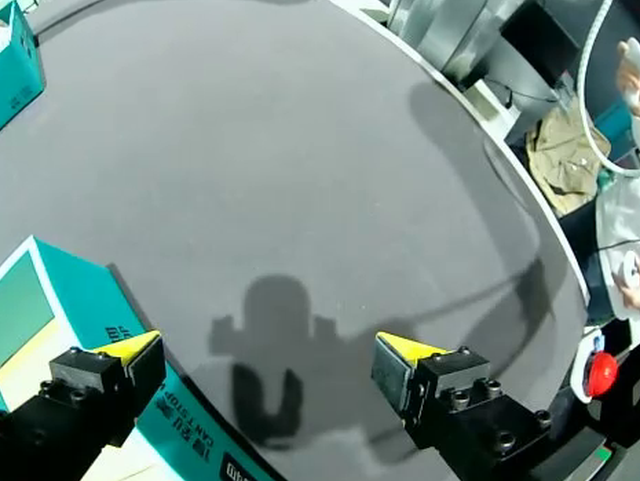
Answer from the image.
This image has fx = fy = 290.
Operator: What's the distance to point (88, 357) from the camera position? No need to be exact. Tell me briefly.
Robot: Around 60 mm.
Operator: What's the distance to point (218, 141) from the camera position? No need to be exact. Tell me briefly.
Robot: Around 338 mm.
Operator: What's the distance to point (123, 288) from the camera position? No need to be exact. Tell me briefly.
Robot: Around 268 mm.
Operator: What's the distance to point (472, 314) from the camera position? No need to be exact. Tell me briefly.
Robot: Around 354 mm.
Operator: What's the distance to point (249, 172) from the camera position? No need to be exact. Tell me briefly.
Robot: Around 336 mm.
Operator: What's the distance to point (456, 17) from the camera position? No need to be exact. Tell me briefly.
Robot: Around 545 mm.
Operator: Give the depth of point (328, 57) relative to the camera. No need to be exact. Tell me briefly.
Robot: 420 mm or so.
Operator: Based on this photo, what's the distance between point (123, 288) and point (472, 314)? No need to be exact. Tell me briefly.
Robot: ~441 mm
